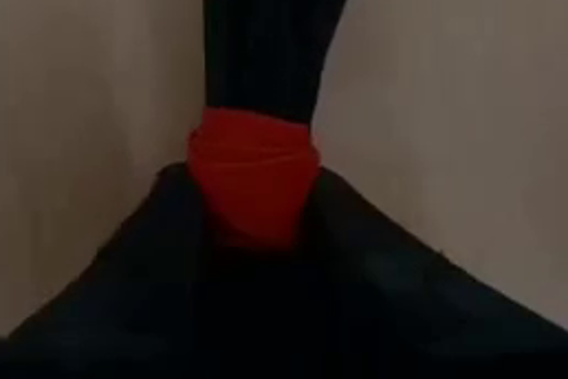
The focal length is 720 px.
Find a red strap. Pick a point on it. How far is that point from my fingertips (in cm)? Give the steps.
Where the fingertips would meet: pixel (256, 211), depth ≈ 11.0 cm
Red strap: pixel (256, 164), depth ≈ 9.6 cm
Ahead = object depth − fingertip depth = 9.6 − 11.0 = -1.4 cm
Right of the fingertips ≈ -0.1 cm
Down from the fingertips ≈ -0.9 cm
Straight-line distance = √(ahead² + right² + down²) = √((-1.4)² + (-0.1)² + (-0.9)²) = 1.7 cm
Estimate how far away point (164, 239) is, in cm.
8.0
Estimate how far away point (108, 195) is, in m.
0.111
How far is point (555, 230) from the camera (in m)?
0.128
